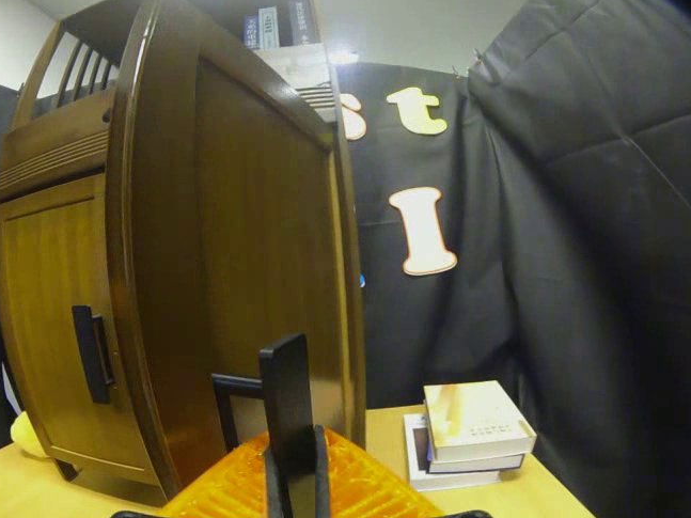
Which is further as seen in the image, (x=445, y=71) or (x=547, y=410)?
(x=445, y=71)

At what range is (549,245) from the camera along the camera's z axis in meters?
0.872

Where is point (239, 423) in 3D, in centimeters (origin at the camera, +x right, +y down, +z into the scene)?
(-4.6, 8.4, 13.3)

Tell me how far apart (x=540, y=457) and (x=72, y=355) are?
3.924ft

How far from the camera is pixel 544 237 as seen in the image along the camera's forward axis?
0.893m

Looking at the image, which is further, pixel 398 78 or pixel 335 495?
pixel 398 78

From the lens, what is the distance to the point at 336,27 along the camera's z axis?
4.173 feet

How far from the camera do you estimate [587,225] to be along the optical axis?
70.9cm

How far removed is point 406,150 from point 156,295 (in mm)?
1186

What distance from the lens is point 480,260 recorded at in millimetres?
1129

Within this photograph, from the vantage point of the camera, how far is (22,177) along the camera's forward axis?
1.088 feet

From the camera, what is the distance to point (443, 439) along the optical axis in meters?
0.505

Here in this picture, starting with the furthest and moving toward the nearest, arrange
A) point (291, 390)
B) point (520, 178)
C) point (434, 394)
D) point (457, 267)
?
point (457, 267)
point (520, 178)
point (434, 394)
point (291, 390)

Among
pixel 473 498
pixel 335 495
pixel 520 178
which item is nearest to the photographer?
pixel 335 495

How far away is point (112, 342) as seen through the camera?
34.1 centimetres

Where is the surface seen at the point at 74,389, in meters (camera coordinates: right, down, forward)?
(-0.378, 0.203, 0.338)

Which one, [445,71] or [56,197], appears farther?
[445,71]

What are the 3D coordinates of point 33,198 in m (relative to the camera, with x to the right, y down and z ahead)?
(-0.437, -0.115, 0.334)

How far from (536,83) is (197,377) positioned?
114.8 centimetres

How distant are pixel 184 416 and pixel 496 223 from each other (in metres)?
1.186

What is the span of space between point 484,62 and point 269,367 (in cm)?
147.9

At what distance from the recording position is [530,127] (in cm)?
88.3

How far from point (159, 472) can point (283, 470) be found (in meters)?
0.067
